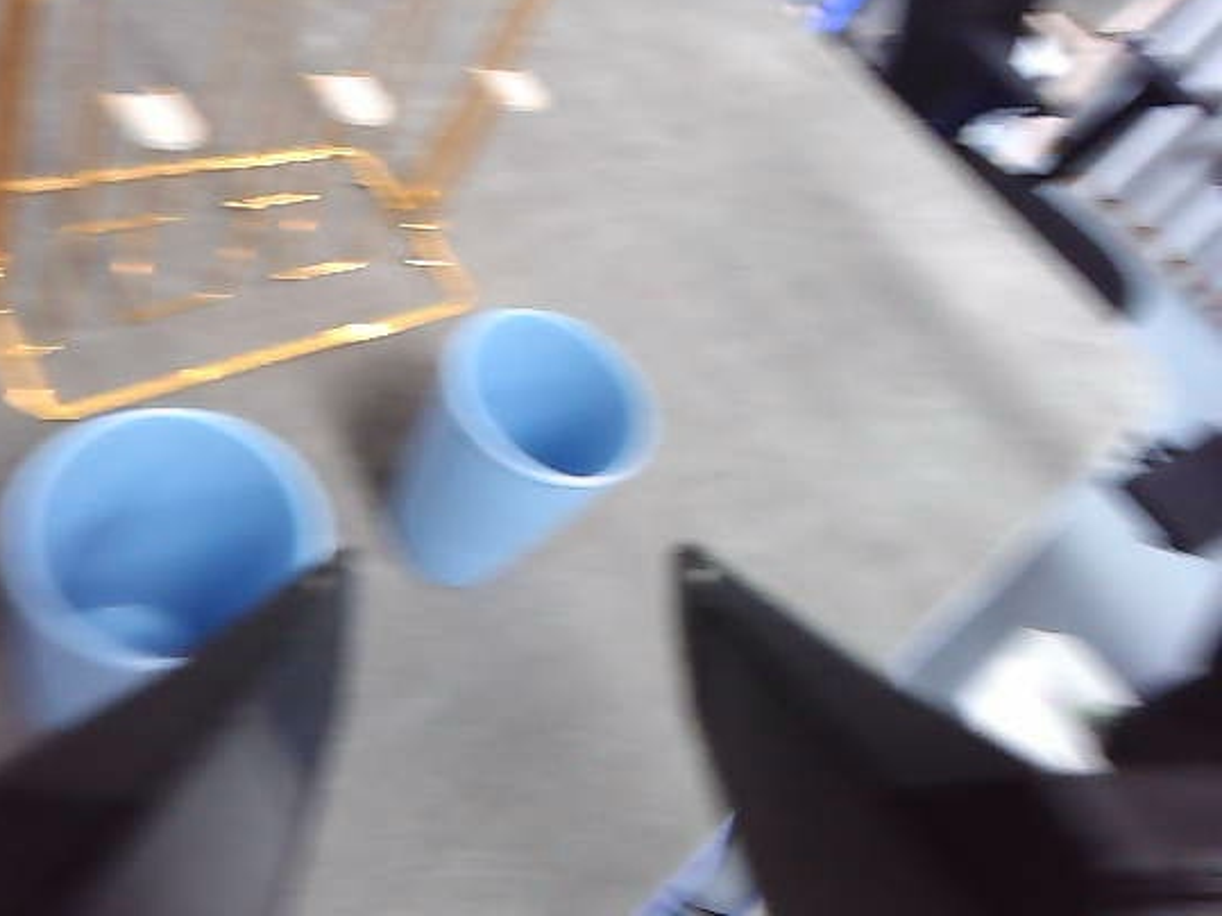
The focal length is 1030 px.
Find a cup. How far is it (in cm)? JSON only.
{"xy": [538, 418], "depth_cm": 44.5}
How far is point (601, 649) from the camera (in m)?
0.460
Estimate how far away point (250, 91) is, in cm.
59.8
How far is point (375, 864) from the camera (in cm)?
36.5
